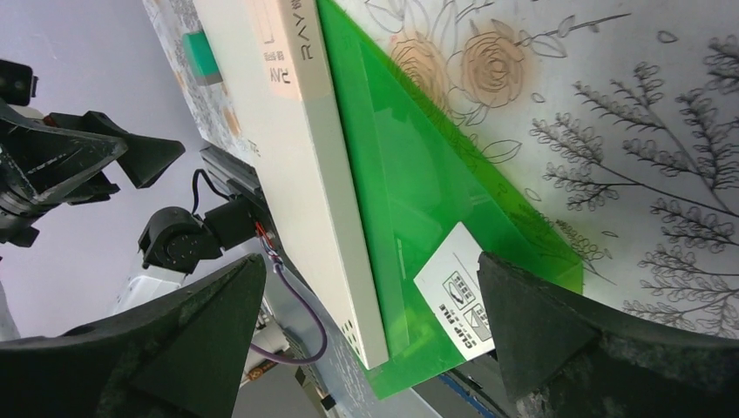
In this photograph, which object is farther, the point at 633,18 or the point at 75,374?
the point at 633,18

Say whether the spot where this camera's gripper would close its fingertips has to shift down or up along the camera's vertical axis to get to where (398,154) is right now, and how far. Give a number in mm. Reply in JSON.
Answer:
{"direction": "up", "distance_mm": 48}

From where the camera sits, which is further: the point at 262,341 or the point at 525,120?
the point at 262,341

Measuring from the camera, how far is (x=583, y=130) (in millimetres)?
115

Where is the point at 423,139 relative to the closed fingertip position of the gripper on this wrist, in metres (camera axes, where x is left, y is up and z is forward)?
(-0.023, 0.052, 0.021)

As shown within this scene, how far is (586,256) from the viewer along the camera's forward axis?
135 millimetres

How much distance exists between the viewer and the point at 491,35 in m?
0.126

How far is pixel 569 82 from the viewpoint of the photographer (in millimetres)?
112

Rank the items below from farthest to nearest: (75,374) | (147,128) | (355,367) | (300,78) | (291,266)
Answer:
(147,128), (291,266), (355,367), (300,78), (75,374)

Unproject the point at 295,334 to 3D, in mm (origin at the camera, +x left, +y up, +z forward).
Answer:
(169, -266, 824)

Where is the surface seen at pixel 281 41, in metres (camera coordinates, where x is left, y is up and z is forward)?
(0.049, 0.092, 0.201)

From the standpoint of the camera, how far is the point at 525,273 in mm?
114

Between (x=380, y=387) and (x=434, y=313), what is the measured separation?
181 millimetres

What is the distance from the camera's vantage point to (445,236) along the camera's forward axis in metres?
0.181

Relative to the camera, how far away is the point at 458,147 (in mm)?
157

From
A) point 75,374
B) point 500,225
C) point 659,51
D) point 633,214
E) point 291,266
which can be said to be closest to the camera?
point 75,374

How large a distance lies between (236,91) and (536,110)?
0.314m

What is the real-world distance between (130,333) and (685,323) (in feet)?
0.493

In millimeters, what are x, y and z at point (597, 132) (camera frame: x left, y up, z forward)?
(-67, 24, 112)

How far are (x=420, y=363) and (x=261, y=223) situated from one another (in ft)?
1.145

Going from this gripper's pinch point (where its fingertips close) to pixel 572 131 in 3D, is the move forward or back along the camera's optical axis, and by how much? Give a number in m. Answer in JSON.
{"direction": "back", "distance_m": 0.031}

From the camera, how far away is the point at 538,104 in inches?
4.87

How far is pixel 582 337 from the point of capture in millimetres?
74

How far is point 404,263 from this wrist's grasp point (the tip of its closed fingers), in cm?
8.2

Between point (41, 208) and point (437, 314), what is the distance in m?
0.413

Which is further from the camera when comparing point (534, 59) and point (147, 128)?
point (147, 128)

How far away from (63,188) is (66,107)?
1.414ft
